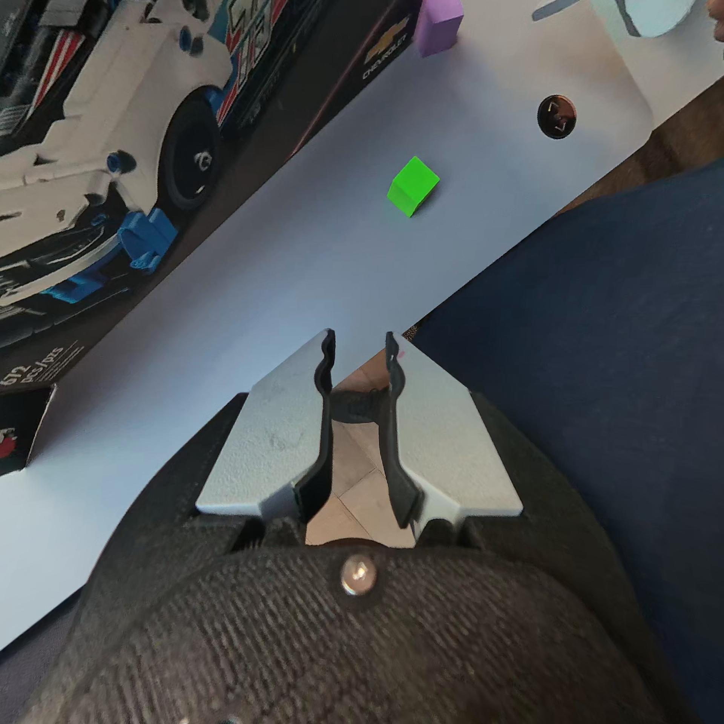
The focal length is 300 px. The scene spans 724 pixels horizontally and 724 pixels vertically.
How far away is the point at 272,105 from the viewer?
0.184 m

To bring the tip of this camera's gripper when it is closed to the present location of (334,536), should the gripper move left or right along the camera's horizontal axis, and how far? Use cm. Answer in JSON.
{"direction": "left", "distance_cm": 9.4}

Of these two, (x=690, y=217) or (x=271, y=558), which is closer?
(x=271, y=558)

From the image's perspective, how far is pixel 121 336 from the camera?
23.2cm

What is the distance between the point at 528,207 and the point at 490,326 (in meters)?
0.120

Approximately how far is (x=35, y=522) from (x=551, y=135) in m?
0.515

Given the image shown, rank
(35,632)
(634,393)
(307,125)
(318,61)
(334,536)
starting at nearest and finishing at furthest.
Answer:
(634,393) → (318,61) → (307,125) → (35,632) → (334,536)

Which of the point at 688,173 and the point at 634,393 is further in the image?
the point at 688,173

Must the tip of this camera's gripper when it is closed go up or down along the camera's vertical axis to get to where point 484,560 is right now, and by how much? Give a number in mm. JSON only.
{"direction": "down", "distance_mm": 49}

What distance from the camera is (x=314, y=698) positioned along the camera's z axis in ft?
0.126

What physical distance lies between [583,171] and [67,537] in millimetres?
514

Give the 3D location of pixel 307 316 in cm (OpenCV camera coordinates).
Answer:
(-4.4, -3.7, 24.5)

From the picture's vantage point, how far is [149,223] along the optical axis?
0.180 metres

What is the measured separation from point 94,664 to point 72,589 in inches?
11.88

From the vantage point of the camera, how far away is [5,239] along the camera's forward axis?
128 millimetres

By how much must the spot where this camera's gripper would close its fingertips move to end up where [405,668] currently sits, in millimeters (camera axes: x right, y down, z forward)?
(6, 56, -112)

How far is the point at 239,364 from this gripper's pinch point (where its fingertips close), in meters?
0.133

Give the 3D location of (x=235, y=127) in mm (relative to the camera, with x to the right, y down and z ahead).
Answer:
(-73, -136, 176)

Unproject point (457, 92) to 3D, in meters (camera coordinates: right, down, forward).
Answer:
(0.078, -0.219, 0.247)

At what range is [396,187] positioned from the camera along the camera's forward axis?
22.6 cm

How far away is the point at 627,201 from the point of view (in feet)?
0.663

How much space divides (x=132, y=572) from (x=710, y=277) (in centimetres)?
22.2

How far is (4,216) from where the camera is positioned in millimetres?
121

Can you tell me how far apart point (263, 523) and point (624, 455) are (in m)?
0.150

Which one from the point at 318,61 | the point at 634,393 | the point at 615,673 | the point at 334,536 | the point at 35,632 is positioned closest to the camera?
the point at 615,673

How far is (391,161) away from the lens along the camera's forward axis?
0.803ft

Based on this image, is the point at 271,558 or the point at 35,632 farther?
the point at 35,632
